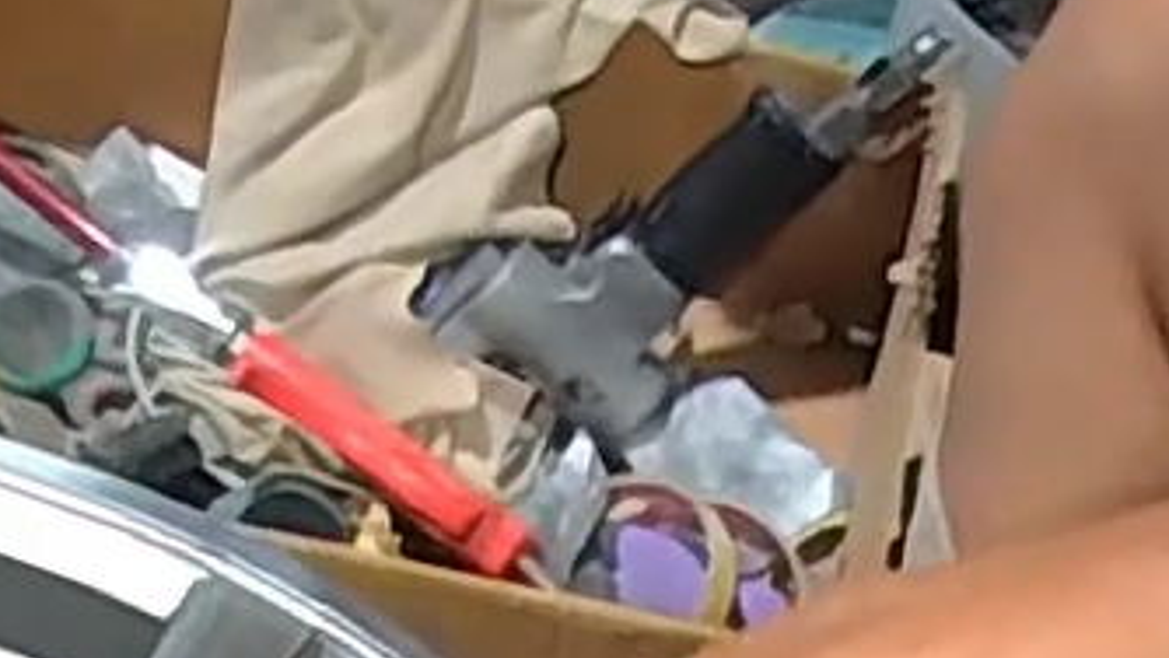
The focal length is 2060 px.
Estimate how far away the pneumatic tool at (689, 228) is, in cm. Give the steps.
Edge pixels: (425, 327), (950, 44)
True size across the line of sight ≈ 22.5 cm
Size in the image = √((950 − 425)² + (327 − 44)²) = 596 px
Distance from the camera = focal length × true size ÷ size in the image = 2060 × 22.5 ÷ 596 = 77.8 cm
